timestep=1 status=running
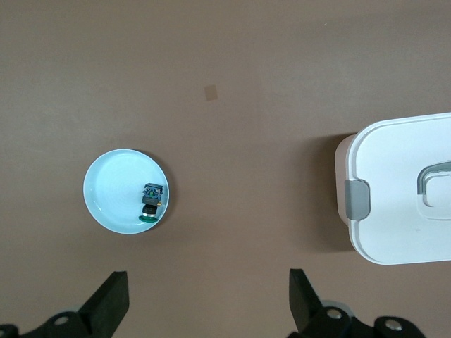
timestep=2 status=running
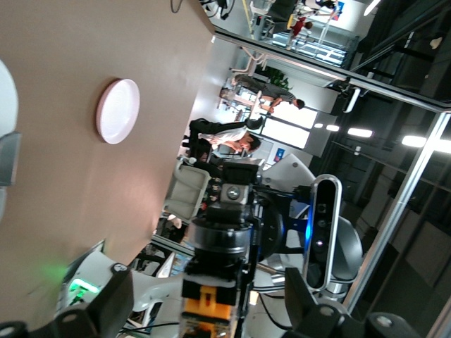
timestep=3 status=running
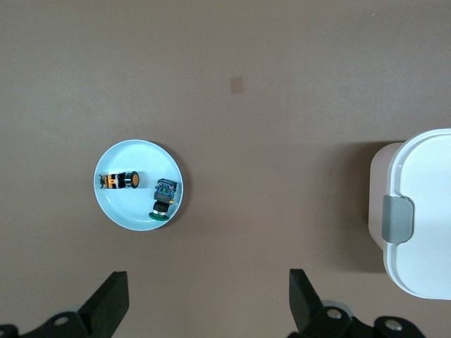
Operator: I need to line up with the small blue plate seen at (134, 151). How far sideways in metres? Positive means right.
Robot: -0.177
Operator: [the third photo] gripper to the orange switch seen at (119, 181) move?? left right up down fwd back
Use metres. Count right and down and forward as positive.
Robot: (-0.196, -0.013, +0.360)
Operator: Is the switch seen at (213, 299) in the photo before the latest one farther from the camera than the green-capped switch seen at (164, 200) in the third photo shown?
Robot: No
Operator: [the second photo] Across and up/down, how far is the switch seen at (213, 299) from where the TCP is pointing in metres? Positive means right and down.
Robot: (+0.003, +0.002)
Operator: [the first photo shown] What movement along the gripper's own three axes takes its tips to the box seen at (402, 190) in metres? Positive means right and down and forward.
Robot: (+0.285, -0.010, +0.266)
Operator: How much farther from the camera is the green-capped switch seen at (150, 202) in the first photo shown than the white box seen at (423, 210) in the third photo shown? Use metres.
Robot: 0.204
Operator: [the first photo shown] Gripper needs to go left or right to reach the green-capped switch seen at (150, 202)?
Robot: left
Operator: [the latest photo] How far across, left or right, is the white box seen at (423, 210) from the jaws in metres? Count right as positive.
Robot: +0.272
